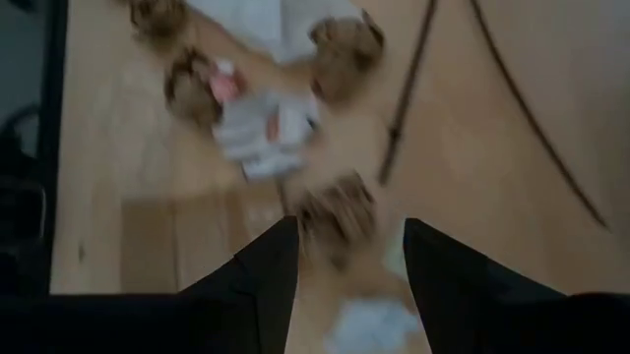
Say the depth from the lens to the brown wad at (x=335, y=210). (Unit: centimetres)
approx. 20 centimetres
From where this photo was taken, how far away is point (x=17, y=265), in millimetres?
approx. 217 millimetres
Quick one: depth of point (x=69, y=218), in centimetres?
approx. 24 centimetres
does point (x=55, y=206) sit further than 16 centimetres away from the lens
yes
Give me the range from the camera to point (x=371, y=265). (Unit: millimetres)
approx. 201 millimetres
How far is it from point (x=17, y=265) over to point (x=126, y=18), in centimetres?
approx. 21 centimetres
